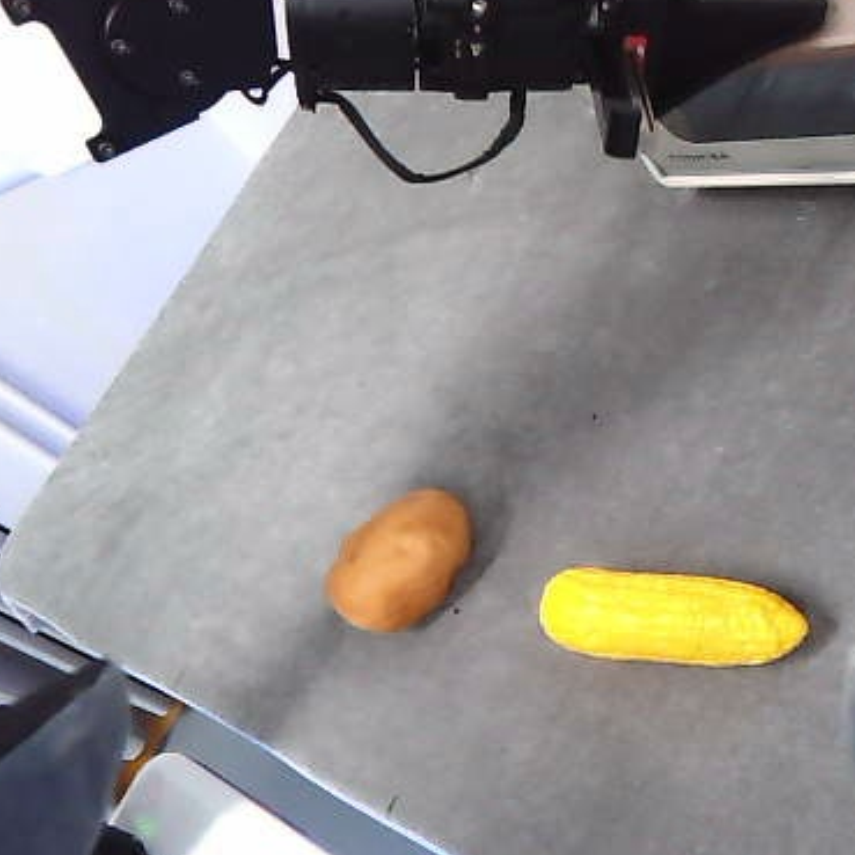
Does the yellow corn cob measure wider than 10 centimeters across? Write 1 for yes and 0 for no. 0
The orange-brown rounded vegetable at 392,575 width? approx. 6.0 centimeters
Which one is more distant from the lens: the yellow corn cob or the orange-brown rounded vegetable at 392,575? the orange-brown rounded vegetable
How long is the orange-brown rounded vegetable at 392,575? approx. 9.0 centimeters
In the real world, how long is the yellow corn cob? approx. 12.7 centimeters
